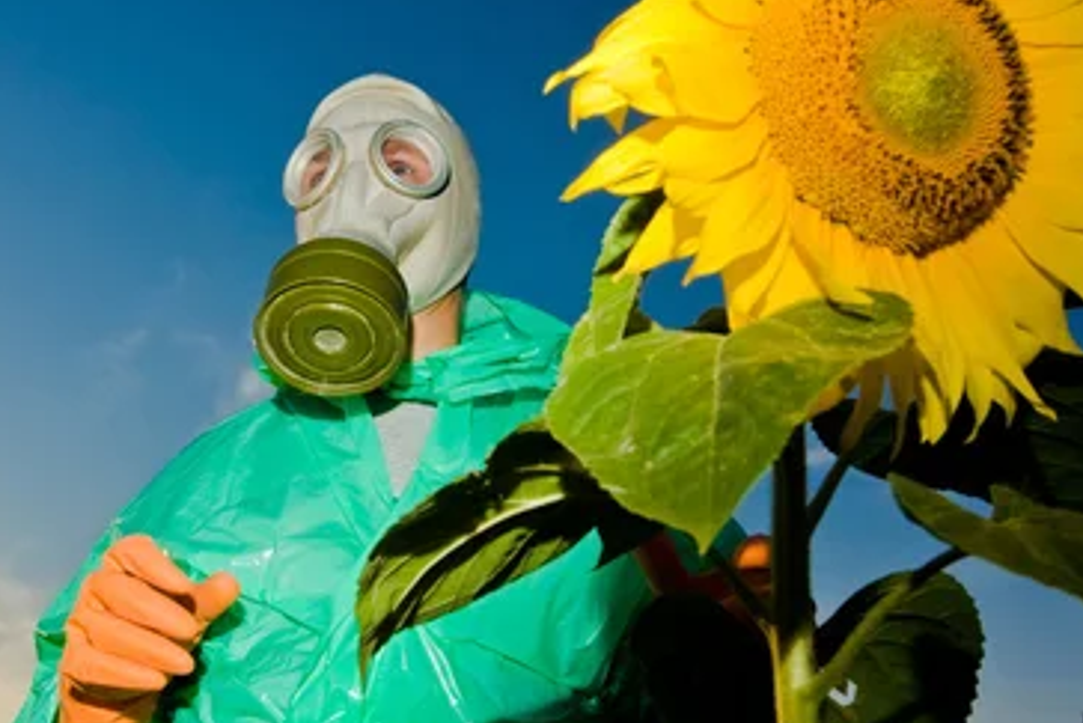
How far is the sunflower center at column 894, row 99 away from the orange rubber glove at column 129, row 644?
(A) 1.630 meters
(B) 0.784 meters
(B)
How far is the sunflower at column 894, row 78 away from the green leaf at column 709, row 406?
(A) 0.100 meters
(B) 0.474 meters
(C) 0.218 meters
(C)
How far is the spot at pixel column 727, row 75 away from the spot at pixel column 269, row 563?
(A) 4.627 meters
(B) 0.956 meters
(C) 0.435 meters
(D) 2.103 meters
(B)
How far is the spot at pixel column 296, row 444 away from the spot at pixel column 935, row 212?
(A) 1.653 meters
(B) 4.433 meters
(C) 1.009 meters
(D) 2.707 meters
(C)
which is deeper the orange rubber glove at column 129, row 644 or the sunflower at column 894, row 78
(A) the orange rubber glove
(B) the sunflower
(A)
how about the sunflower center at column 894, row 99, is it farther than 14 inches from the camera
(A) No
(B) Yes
(B)
